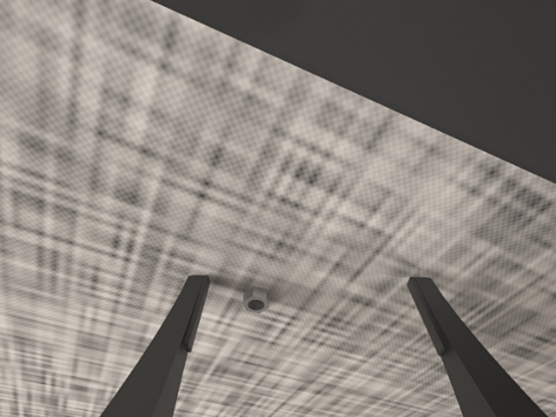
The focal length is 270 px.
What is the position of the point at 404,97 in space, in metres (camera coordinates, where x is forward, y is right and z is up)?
(0.034, 0.016, 0.014)

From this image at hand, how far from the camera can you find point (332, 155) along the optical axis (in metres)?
0.080

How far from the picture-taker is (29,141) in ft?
0.252

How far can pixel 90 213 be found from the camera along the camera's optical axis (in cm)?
9.0

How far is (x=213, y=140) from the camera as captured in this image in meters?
0.077

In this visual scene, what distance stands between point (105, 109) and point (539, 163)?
0.301 feet

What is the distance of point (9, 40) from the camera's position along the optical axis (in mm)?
64

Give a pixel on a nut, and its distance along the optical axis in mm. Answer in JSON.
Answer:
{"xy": [256, 304], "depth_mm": 113}

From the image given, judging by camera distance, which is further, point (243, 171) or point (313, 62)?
point (243, 171)

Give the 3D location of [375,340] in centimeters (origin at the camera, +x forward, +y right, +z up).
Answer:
(13.2, 4.7, -6.4)

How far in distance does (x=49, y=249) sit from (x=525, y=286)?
0.186 meters

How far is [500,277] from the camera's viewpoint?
0.109m

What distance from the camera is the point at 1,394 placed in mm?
159

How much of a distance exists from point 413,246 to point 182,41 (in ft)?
0.315

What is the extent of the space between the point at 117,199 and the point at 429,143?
0.318 feet

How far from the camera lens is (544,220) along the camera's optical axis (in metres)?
0.093
